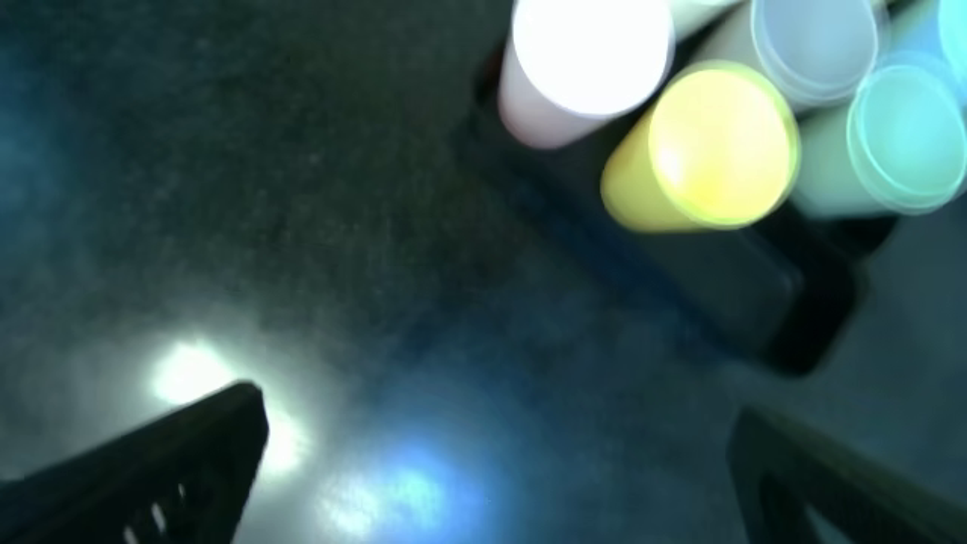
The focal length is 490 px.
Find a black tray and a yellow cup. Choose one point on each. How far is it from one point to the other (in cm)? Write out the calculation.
Black tray: pixel (766, 280), depth ≈ 30.8 cm
Yellow cup: pixel (700, 171), depth ≈ 22.9 cm
Offset across the image ≈ 9.5 cm
Depth offset = 30.8 - 22.9 = 7.9 cm
Total distance = sqrt(offset across the image^2 + depth offset^2) = sqrt(9.5^2 + 7.9^2) = 12.4 cm
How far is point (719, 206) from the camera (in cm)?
22.7
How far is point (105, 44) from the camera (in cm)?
26.5
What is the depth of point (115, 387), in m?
0.239
